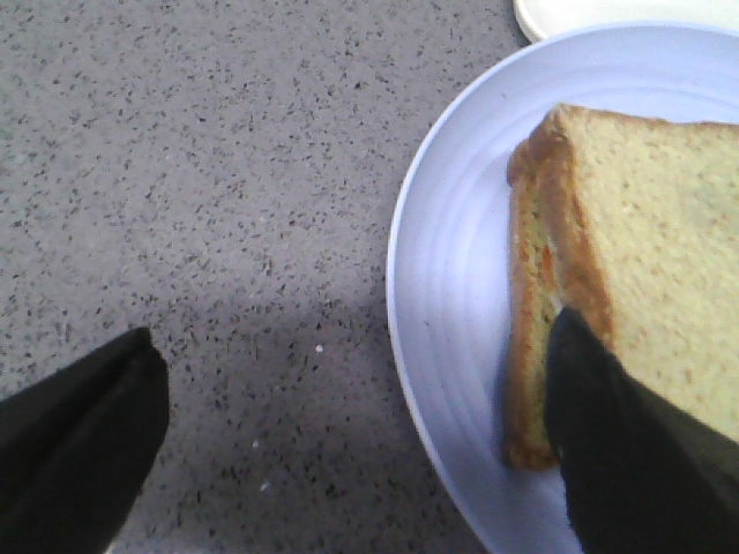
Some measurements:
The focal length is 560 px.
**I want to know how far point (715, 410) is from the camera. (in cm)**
Around 15.4 cm.

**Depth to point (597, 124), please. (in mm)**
Maybe 178 mm.

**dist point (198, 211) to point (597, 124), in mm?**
147 mm

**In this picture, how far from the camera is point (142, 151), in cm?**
Somewhere near 23.1 cm.

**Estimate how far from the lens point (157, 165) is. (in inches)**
9.0 in from the camera.

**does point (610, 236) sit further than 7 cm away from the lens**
yes

